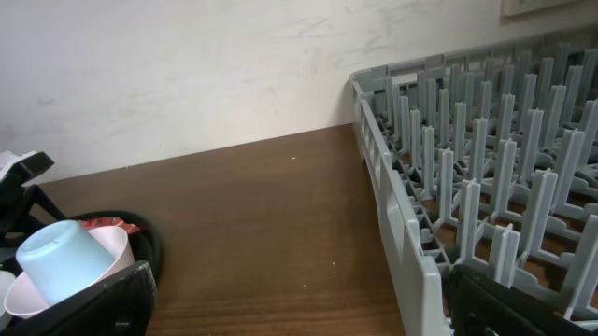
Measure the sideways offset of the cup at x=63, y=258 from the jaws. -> Left by 233 millimetres.
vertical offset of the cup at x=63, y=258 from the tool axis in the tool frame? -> Down by 135 millimetres.
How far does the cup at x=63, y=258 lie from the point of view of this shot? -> 298 millimetres.
